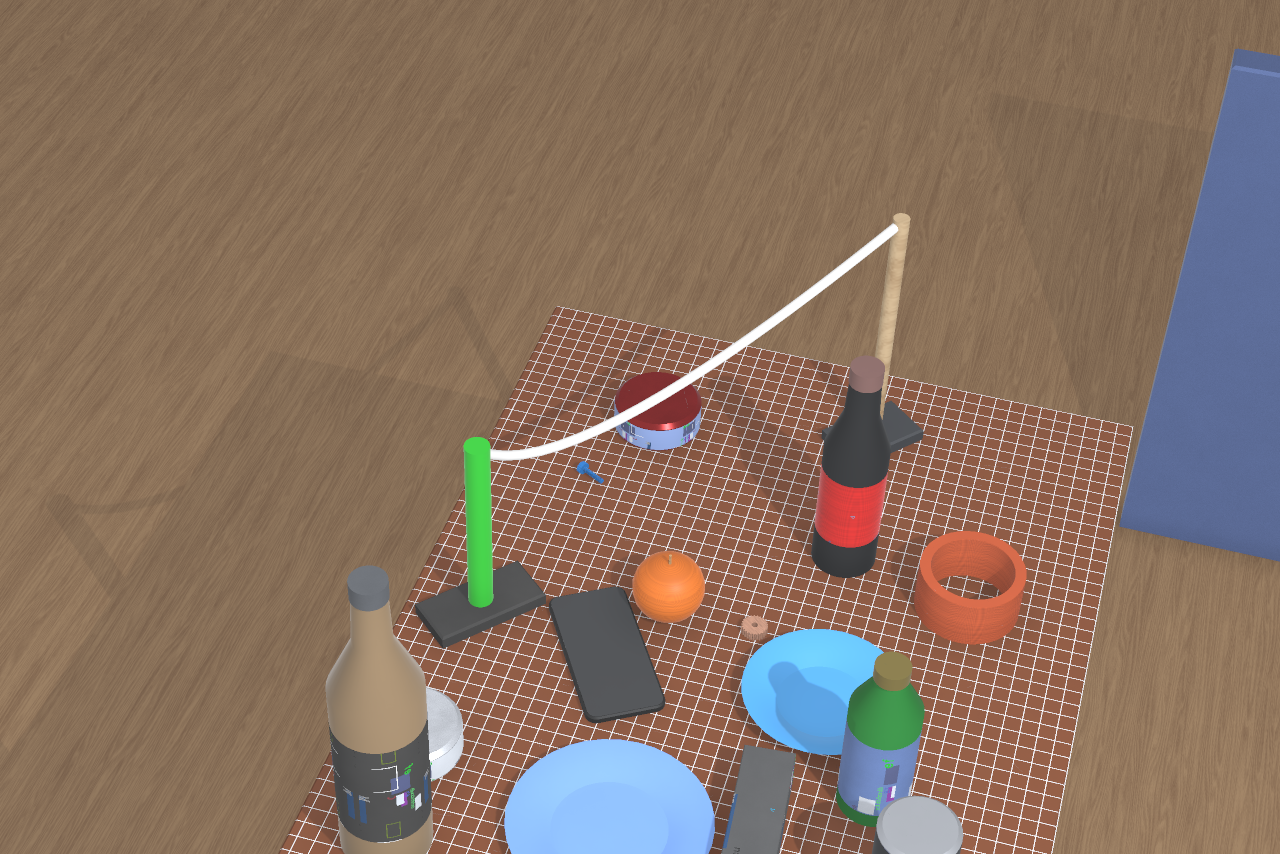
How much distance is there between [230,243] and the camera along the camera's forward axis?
3863 millimetres

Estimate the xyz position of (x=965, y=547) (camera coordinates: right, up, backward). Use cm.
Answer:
(29.7, -11.0, -205.0)

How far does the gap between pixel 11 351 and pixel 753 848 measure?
2.203 m

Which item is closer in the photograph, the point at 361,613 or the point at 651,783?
the point at 361,613

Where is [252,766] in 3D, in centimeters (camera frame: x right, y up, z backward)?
(-52.2, -45.7, -302.3)

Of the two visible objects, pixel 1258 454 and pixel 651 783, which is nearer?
pixel 651 783

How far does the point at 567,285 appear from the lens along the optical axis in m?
3.806

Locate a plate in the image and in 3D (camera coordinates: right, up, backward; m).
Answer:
(807,686), at (0.147, -0.227, -1.964)

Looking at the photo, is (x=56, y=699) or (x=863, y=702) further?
(x=56, y=699)

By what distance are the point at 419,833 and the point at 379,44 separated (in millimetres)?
2773

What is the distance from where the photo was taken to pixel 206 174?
4.008 meters

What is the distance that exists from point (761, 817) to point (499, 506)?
456mm

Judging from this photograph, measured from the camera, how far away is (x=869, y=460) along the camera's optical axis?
1973 millimetres

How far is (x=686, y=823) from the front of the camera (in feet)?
6.042

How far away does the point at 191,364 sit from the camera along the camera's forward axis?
142.76 inches

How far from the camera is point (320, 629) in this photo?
3.210 m

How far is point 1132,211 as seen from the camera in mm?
4010

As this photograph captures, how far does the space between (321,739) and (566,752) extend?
124.0cm

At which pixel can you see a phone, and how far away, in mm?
(606,655), 1978 mm
